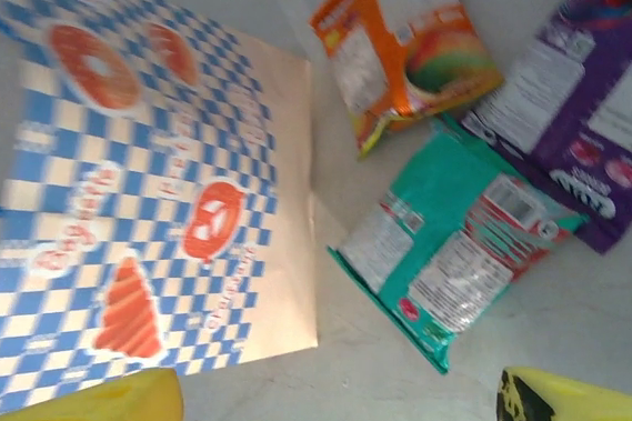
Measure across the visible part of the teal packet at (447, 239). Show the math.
Real size: about 13.7 cm
Endpoints: (383, 310), (512, 168)
Size in pixels = sqrt((512 - 383)^2 + (310 - 168)^2) = 192 px
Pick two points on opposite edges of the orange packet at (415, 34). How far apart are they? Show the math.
Real size: about 11.7 cm
Endpoints: (334, 74), (464, 11)
Size in pixels = sqrt((464 - 334)^2 + (74 - 11)^2) = 144 px
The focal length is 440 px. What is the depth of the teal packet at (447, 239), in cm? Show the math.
Depth = focal length * real size / size in pixels = 440 * 13.7 / 192 = 31.4 cm
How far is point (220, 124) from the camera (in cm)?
26.6
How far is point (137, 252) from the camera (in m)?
0.224
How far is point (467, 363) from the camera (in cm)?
32.9
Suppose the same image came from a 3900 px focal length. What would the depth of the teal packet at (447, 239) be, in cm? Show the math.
Depth = focal length * real size / size in pixels = 3900 * 13.7 / 192 = 278.3 cm
